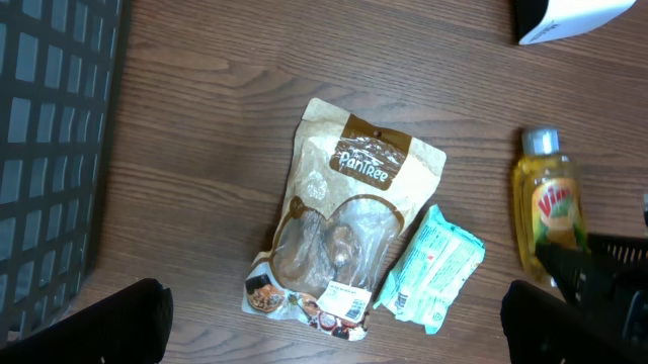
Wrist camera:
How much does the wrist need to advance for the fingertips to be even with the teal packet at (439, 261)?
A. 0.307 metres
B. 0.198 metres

B.

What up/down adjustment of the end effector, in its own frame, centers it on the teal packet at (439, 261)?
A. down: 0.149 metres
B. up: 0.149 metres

A.

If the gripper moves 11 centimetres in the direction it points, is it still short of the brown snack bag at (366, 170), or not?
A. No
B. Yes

B.

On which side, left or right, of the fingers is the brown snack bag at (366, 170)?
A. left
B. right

B.

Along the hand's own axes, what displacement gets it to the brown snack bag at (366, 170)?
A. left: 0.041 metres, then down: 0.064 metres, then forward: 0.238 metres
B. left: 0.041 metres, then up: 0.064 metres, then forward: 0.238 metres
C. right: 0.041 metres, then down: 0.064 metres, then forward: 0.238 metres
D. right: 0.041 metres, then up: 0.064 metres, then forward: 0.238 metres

C.

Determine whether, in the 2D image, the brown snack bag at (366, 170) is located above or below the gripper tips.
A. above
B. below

A.

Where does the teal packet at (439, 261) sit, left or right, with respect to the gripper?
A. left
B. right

B.

